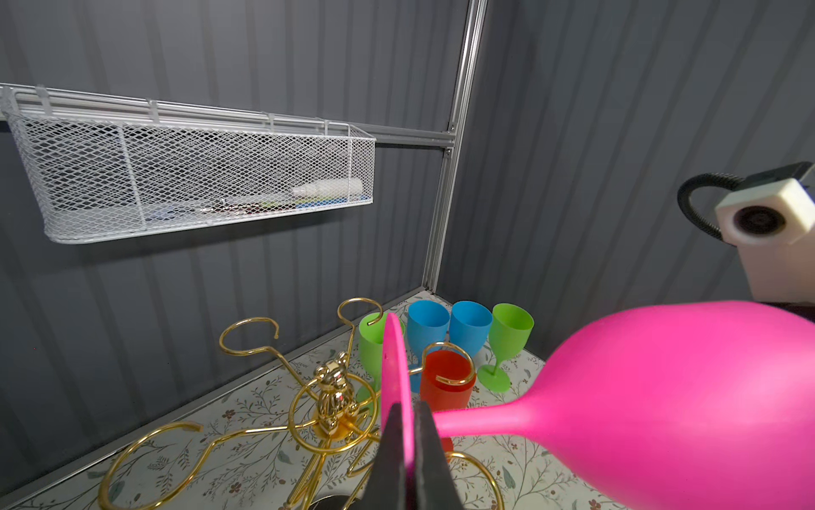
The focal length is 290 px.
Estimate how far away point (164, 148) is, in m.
0.293
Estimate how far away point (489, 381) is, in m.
0.646
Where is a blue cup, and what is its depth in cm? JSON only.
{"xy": [471, 341], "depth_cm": 56.2}
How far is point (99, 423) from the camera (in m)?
0.448
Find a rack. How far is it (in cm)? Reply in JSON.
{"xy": [137, 167], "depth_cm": 28.2}
